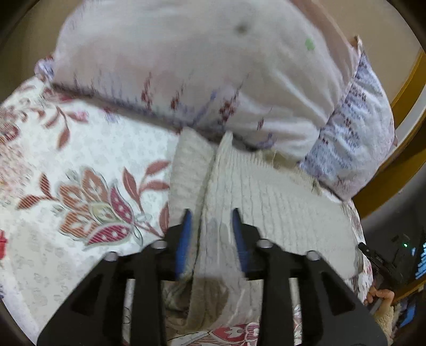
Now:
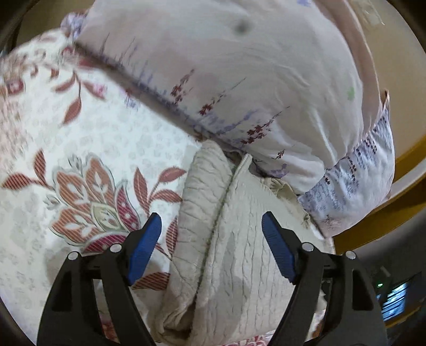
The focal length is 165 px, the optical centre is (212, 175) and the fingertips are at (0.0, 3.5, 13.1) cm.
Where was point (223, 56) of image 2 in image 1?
[171, 53]
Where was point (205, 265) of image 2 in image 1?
[199, 239]
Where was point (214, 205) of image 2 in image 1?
[200, 184]
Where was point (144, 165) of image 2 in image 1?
[131, 164]
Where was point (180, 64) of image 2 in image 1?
[139, 72]
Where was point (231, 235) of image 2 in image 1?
[223, 208]
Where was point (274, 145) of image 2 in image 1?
[251, 117]
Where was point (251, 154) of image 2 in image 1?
[231, 132]
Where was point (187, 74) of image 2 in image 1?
[147, 78]
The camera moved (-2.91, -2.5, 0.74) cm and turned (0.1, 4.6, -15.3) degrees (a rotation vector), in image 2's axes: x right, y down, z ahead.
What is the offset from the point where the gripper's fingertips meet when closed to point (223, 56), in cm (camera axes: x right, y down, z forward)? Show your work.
Same point in image 1: (171, 53)
Lens distortion: too large to triangulate
Depth ≈ 12.7 cm
Right of the camera ≈ 1.1 cm
Down from the camera ≈ -11.3 cm
Offset = (right, down, depth) − fingertips = (1.1, -11.3, 12.7) − (0.0, 3.5, 13.1) = (1.1, -14.8, -0.4) cm
Between the fingers? no
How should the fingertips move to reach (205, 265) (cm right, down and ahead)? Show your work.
Same point in image 1: (199, 239)
Lens distortion: noticeable, but triangulation still works here
Corrected for the turn = (199, 239) rotated by (-0.1, -4.6, 15.3) degrees = (169, 233)
Shift in x = 169 − 205 = -36 px
Pixels from centre = 169 − 212 = -43 px
Depth = (focal length × move right − pixels from centre × move ahead) ÷ shift = (165 × (-2.91) − (-43) × 0.74) ÷ (-36) = (-480.15 − (-31.82)) ÷ (-36) = -448.33 ÷ (-36) = 12.5 cm
Right of the camera ≈ -0.5 cm
Down from the camera ≈ 7.7 cm
Offset = (right, down, depth) − fingertips = (-0.5, 7.7, 12.5) − (0.0, 3.5, 13.1) = (-0.5, 4.2, -0.6) cm
Between the fingers? no
